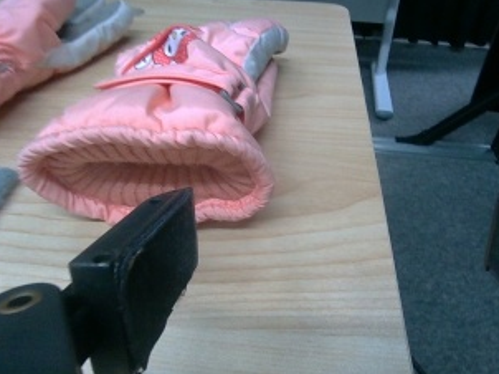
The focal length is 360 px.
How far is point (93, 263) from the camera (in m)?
0.06
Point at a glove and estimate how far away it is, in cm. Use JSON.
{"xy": [12, 52], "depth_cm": 22.0}
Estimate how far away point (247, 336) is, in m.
0.13
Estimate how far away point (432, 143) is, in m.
1.27
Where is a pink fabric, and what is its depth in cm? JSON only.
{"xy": [152, 138], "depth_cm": 12.8}
